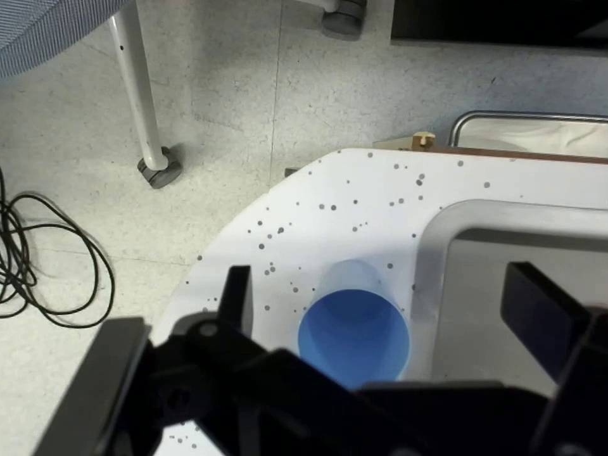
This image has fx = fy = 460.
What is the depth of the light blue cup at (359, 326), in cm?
18.5
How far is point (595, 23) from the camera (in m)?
0.66
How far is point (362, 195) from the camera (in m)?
0.26
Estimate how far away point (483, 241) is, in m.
0.30
